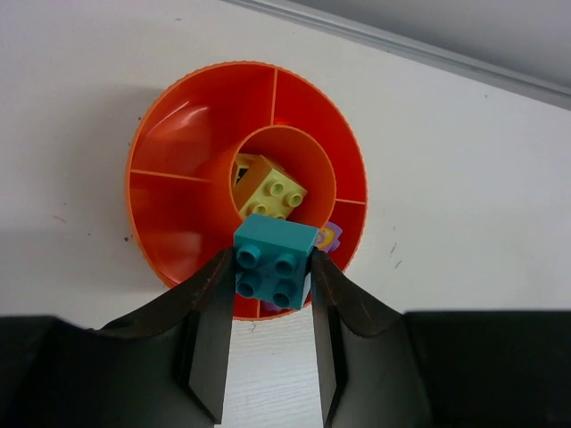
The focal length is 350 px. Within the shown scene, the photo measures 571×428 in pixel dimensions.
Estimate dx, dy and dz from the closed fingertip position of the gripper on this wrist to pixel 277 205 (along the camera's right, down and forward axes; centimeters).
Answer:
(0.0, -2.4, 5.2)

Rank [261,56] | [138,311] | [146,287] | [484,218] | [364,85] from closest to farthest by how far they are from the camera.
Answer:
[138,311], [146,287], [261,56], [364,85], [484,218]

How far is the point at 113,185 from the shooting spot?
0.24 metres

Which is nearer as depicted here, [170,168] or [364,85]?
[170,168]

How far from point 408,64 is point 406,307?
0.870 ft

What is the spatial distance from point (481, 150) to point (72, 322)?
468mm

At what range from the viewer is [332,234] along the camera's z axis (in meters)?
0.21

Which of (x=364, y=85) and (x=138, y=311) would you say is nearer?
(x=138, y=311)

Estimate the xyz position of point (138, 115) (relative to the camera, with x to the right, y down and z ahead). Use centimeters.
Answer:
(-10.9, -7.2, 25.3)

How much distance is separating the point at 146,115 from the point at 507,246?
0.47 meters

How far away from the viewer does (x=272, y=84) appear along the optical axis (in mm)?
203

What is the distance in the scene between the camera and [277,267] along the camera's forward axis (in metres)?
0.14

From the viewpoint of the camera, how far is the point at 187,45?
0.893 feet

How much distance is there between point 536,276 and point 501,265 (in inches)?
3.39

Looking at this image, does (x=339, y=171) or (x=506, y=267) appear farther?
(x=506, y=267)

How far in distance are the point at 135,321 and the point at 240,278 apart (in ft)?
0.23

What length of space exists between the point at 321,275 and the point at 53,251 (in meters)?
0.20

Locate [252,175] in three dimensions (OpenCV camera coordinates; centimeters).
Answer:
(-2.1, -2.2, 19.6)

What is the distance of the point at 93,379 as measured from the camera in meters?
0.05

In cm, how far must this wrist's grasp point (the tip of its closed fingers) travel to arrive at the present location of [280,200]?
5.8

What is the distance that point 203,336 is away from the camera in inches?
3.57

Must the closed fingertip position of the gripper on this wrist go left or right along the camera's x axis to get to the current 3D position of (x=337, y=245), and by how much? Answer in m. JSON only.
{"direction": "right", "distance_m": 0.037}

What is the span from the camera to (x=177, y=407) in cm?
7.2

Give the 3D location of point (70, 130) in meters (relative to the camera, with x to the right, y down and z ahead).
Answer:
(-0.147, -0.056, 0.233)

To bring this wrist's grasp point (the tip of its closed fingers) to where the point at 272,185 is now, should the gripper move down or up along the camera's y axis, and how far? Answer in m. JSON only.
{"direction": "up", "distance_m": 0.034}

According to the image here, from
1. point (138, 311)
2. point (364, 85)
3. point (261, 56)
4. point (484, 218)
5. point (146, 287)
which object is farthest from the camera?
point (484, 218)

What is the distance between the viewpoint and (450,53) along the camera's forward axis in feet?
1.40
